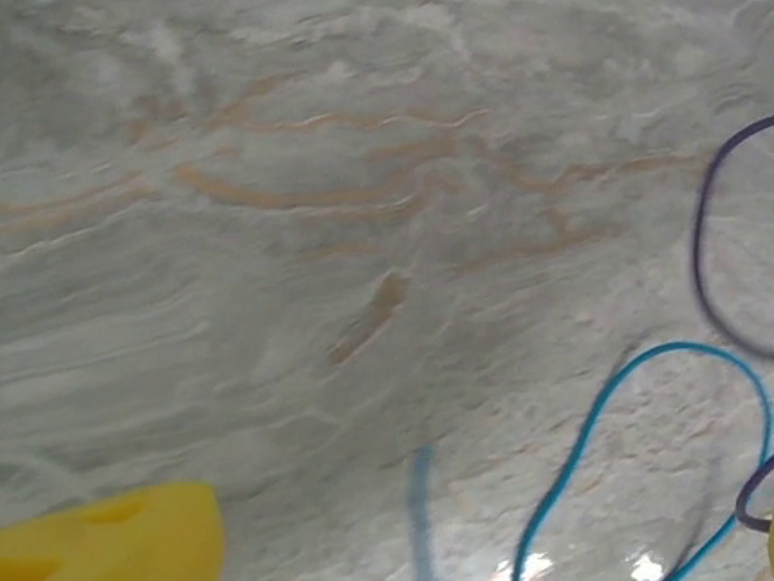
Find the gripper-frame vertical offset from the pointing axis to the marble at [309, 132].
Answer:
Move 3 cm up.
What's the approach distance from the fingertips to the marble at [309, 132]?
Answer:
8 cm.
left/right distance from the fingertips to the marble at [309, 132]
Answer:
That's 4 cm left.
